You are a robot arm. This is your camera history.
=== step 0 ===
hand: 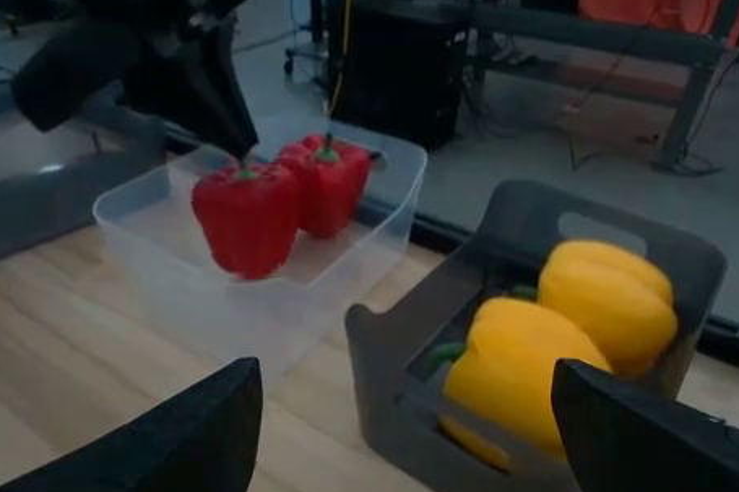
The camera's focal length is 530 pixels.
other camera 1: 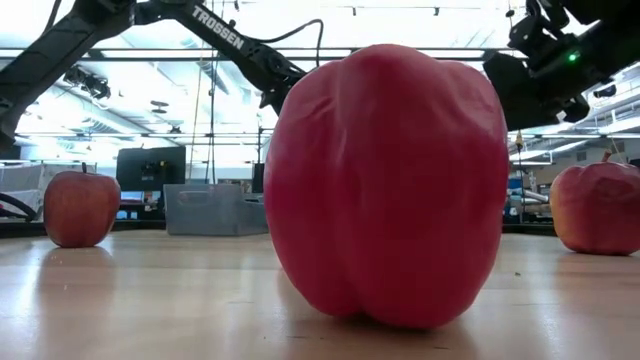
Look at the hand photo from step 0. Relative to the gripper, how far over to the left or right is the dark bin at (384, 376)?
left: 0.2 centimeters
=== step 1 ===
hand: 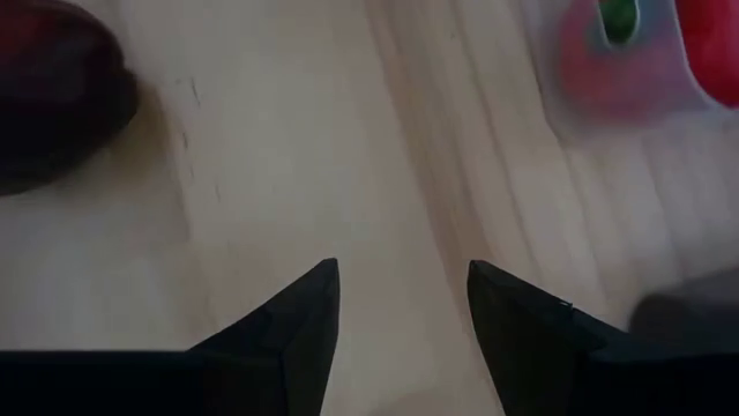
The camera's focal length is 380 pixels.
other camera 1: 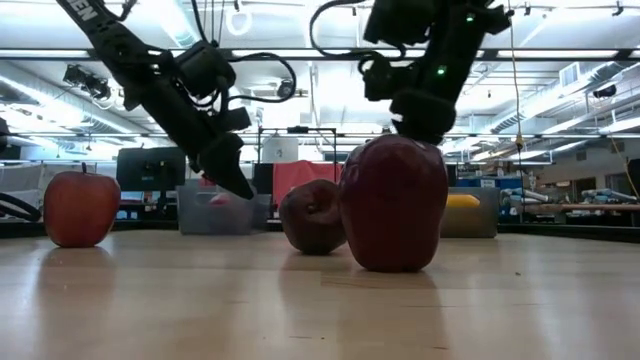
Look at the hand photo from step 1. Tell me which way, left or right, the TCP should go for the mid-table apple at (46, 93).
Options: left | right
left
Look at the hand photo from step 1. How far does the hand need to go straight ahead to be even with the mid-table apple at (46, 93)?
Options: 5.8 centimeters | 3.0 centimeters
3.0 centimeters
